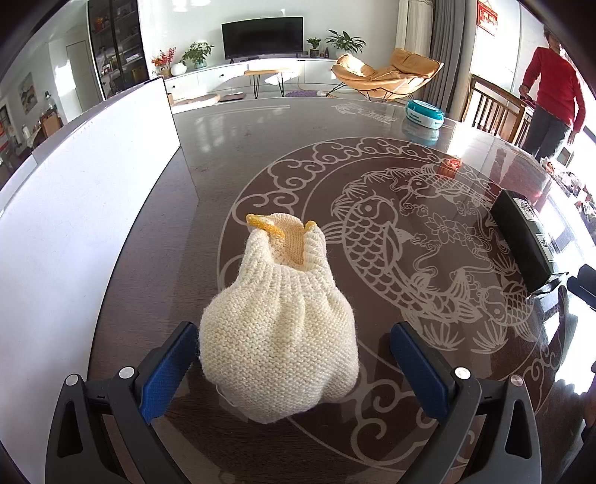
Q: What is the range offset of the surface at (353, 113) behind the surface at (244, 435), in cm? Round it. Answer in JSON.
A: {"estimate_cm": 22}
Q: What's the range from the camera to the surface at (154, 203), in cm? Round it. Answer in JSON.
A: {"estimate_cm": 18}
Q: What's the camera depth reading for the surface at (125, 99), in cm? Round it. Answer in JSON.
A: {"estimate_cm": 12}
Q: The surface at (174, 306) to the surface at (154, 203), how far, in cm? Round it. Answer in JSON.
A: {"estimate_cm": 12}
